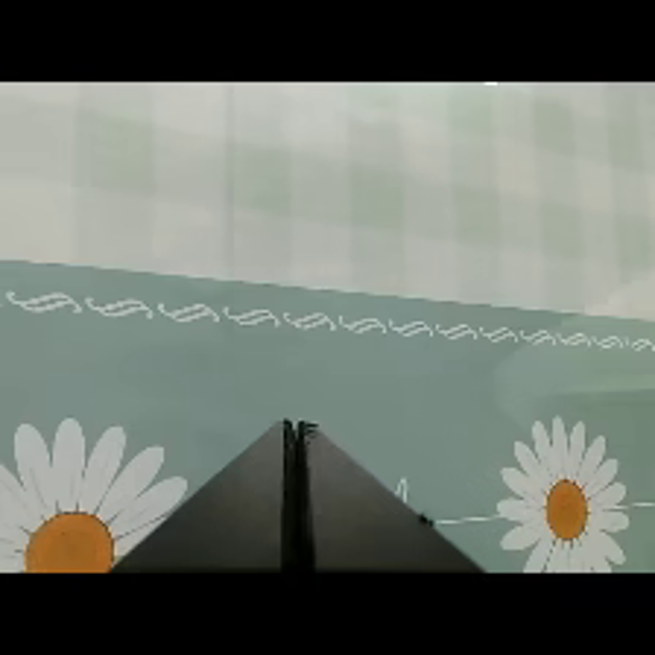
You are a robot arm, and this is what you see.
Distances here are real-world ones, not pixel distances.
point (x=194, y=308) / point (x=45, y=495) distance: 11 cm.
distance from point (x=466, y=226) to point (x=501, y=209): 4 cm.
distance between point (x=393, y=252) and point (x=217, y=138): 12 cm.
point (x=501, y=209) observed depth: 47 cm.
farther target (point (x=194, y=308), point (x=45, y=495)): Point (x=194, y=308).
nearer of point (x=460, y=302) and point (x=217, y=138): Point (x=217, y=138).
